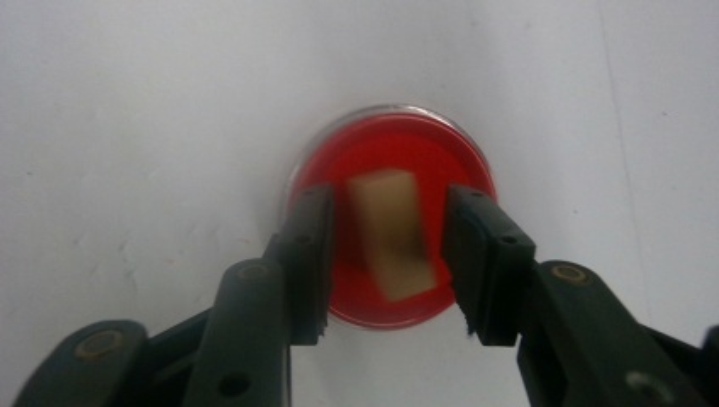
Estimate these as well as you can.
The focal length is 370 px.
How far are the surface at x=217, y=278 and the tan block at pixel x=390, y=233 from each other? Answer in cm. 7.0 cm
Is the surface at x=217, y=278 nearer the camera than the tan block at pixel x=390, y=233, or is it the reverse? the tan block at pixel x=390, y=233
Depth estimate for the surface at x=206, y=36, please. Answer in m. 0.116 m
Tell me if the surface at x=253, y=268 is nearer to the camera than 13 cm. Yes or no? yes
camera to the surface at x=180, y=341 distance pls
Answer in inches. 2.5 in
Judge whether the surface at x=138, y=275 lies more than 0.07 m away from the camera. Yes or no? yes
